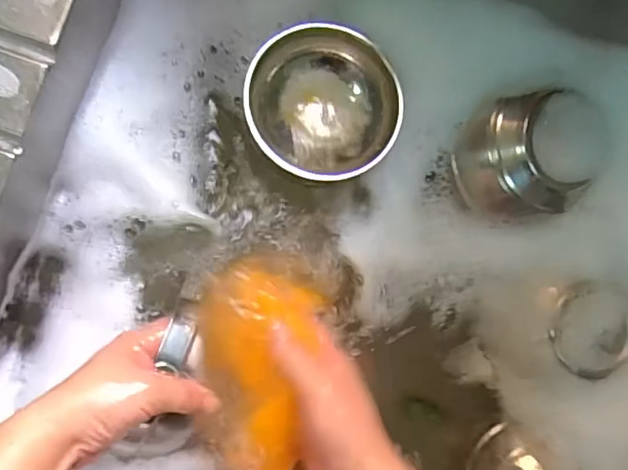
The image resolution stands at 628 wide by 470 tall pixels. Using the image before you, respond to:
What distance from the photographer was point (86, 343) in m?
0.420

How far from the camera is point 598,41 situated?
42.6cm

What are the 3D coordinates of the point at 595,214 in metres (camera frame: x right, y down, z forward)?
(0.226, -0.017, 0.451)

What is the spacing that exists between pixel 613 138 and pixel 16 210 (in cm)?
44.7

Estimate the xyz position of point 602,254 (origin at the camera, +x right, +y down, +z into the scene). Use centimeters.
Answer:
(23.5, 1.6, 45.6)

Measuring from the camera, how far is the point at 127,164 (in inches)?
16.40

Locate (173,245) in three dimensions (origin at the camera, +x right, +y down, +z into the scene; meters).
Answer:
(-0.106, 0.008, 0.421)

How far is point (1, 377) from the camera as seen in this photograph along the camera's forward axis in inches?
16.52

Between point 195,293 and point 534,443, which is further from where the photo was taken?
point 534,443

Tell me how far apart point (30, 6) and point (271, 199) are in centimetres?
20.6

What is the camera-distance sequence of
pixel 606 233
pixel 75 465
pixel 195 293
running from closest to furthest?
pixel 75 465, pixel 195 293, pixel 606 233

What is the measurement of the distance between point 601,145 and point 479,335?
18.4 cm

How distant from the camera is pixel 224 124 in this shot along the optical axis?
0.447 metres

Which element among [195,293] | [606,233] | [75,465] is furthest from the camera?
[606,233]

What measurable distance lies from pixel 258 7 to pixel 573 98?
0.256 m

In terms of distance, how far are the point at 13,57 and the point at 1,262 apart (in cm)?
14.3

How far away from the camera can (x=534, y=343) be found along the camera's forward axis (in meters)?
0.458

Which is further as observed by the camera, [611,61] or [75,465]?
[611,61]

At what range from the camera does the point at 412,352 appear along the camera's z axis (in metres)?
0.472

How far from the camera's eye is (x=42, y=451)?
12.26 inches

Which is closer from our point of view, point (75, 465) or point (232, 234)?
point (75, 465)

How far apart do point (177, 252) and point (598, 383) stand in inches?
13.91

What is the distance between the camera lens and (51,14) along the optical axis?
1.032 feet
